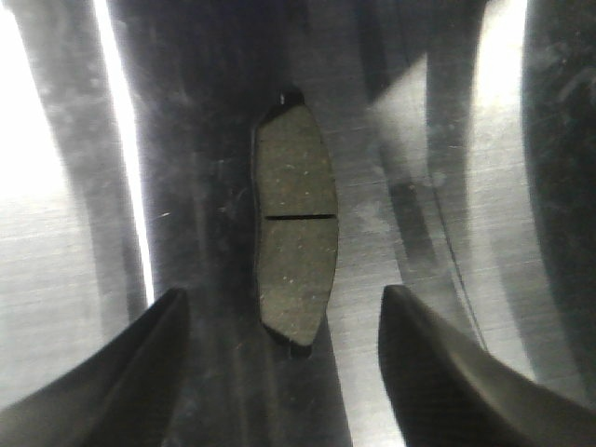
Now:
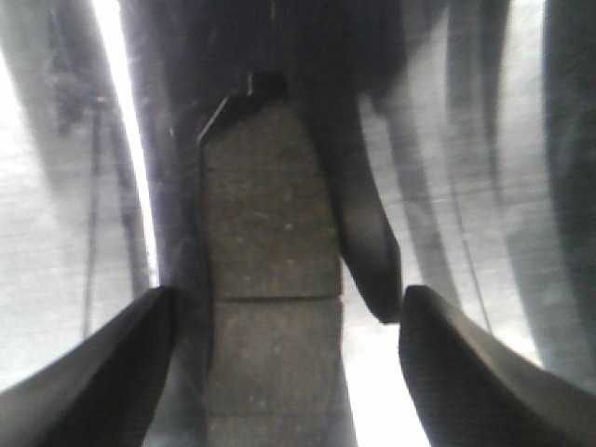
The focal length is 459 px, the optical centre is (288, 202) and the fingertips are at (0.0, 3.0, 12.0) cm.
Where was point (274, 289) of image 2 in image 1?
[298, 209]
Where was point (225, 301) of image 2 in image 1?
[269, 217]
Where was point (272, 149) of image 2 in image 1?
[296, 129]
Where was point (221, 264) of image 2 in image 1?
[267, 195]
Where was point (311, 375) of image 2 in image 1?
[320, 263]
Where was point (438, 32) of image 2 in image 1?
[416, 66]
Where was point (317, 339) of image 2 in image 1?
[323, 240]
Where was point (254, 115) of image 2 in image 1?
[286, 111]
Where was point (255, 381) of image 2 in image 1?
[287, 266]
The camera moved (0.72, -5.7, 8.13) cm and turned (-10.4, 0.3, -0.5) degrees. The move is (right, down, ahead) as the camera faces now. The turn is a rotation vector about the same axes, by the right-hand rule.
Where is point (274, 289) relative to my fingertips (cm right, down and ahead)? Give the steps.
In image 1: (298, 209)
Lens distortion: small
With the camera's turn undone = (298, 209) rotated by (10.4, -0.3, 0.5) degrees = (296, 125)
Shift in y = 125 - 289 = -164 px
Pixels from centre = 125 - 202 = -77 px
Depth = (focal length * move down - pixels from centre * move ahead) / shift = (459 * (-5.7) - (-77) * 8.13) / (-164) = (-2616.3 - (-626.01)) / (-164) = -1990.29 / (-164) = 12.1 cm
Right of the camera = (x - centre x) * depth / focal length = (274 - 288) * 12.1 / 459 = -0.4 cm
Down from the camera = (y - centre y) * depth / focal length = (289 - 202) * 12.1 / 459 = 2.3 cm
From the fingertips = (right, down, depth) - fingertips = (-0.4, 2.3, 12.1) - (0.0, 3.0, 12.0) = (-0.4, -0.7, 0.1) cm
Between the fingers? yes
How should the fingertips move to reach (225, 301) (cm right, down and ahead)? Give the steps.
In image 1: (269, 217)
Lens distortion: small
With the camera's turn undone = (269, 217) rotated by (10.4, -0.3, 0.5) degrees = (267, 133)
Shift in y = 133 - 301 = -168 px
Pixels from centre = 133 - 202 = -69 px
Depth = (focal length * move down - pixels from centre * move ahead) / shift = (459 * (-5.7) - (-69) * 8.13) / (-168) = (-2616.3 - (-560.97)) / (-168) = -2055.33 / (-168) = 12.2 cm
Right of the camera = (x - centre x) * depth / focal length = (225 - 288) * 12.2 / 459 = -1.7 cm
Down from the camera = (y - centre y) * depth / focal length = (301 - 202) * 12.2 / 459 = 2.6 cm
From the fingertips = (right, down, depth) - fingertips = (-1.7, 2.6, 12.2) - (0.0, 3.0, 12.0) = (-1.7, -0.4, 0.2) cm
Between the fingers? yes
